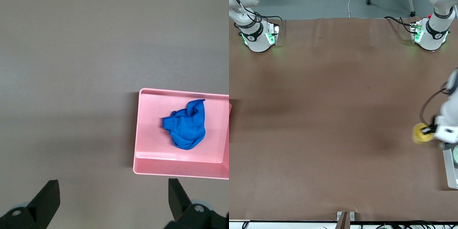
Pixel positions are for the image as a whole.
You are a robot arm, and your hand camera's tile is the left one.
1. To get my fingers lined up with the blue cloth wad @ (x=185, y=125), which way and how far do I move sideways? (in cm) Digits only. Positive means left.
-19.6
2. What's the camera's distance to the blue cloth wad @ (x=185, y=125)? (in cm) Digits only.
56.0
